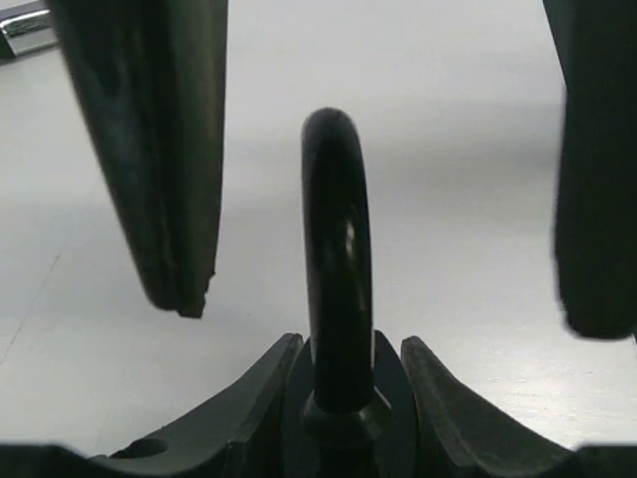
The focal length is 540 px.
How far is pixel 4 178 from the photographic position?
10.95 inches

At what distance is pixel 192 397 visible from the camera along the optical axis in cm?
19.0

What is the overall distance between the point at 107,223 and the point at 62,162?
0.180 feet

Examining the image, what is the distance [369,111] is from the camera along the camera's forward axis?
0.297 meters

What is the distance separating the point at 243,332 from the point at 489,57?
23.1cm

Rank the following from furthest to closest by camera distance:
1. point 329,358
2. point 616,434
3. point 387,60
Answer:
point 387,60 > point 616,434 > point 329,358

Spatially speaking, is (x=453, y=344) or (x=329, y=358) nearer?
(x=329, y=358)

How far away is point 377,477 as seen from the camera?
0.077 metres

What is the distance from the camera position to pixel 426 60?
1.075 feet

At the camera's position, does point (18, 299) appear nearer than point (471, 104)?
Yes

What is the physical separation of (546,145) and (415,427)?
22.4 centimetres

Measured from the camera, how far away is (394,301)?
0.212 meters

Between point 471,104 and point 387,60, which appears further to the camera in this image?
point 387,60

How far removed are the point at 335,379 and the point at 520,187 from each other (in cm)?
20.5

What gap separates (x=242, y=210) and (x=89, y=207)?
2.84 inches

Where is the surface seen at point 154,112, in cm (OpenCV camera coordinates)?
(-1.4, -1.1, 4.7)

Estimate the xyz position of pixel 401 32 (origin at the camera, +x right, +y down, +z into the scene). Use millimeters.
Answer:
(54, -132, 350)

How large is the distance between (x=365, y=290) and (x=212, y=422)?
0.036 m

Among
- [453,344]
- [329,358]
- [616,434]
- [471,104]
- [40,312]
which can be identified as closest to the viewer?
[329,358]

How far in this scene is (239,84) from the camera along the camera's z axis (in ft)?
1.051

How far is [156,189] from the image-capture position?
0.052 metres

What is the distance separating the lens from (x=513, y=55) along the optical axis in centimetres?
32.6

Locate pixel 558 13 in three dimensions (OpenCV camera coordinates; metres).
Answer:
(0.176, -0.165, 0.389)
